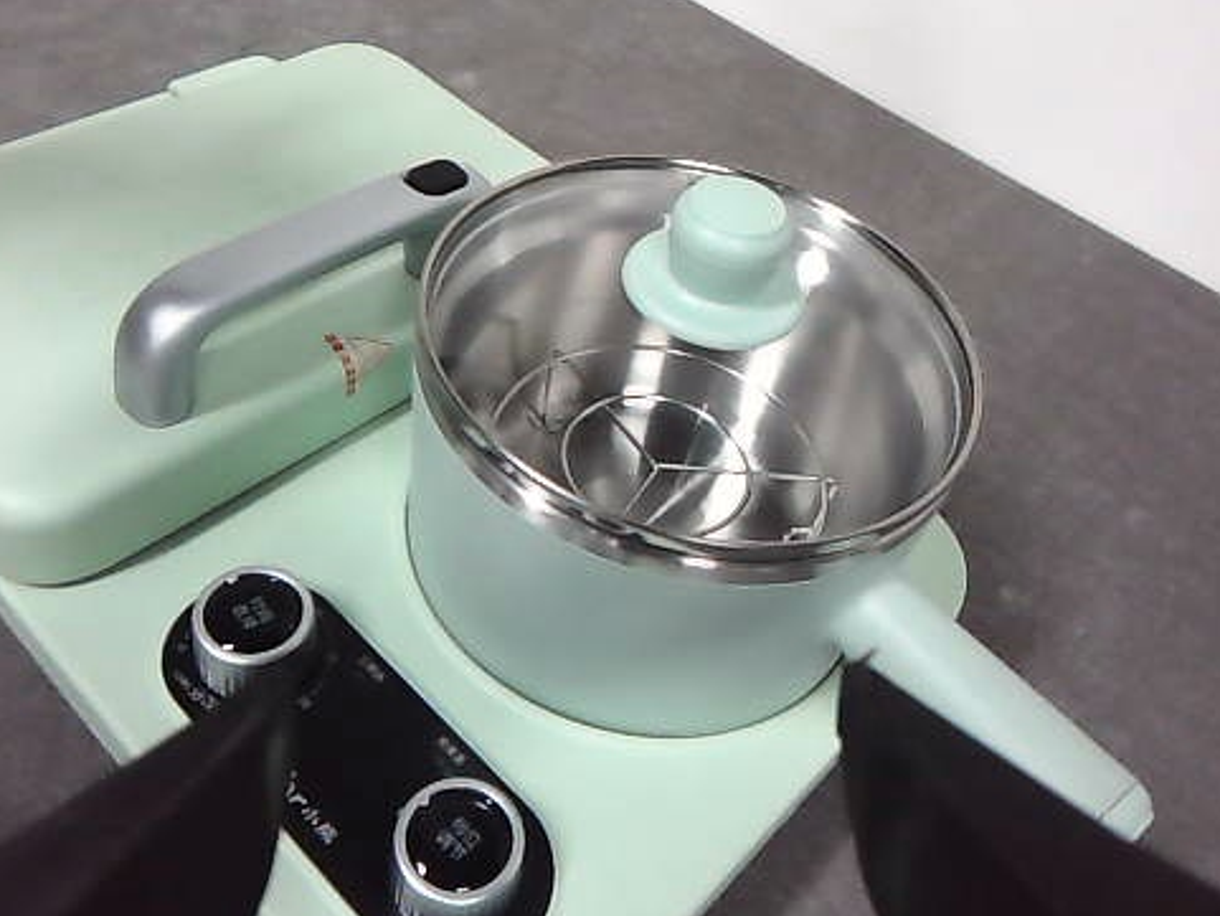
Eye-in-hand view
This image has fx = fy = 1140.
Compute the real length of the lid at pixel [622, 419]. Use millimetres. roughly 155mm
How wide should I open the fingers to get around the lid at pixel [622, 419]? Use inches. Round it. roughly 4in
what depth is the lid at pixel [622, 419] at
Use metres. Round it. roughly 0.38m
